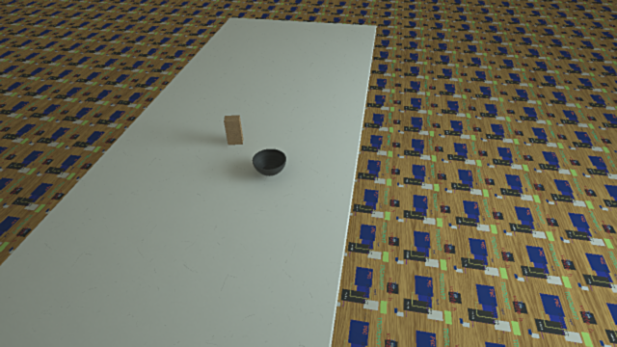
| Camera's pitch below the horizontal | 41° |
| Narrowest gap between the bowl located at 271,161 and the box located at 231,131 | 3.7 inches |
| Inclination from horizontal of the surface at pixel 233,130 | 90° |
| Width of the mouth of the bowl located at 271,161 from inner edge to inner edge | 3.0 inches |
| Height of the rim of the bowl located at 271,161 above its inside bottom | 1.3 inches |
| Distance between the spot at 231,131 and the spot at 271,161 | 5.3 inches |
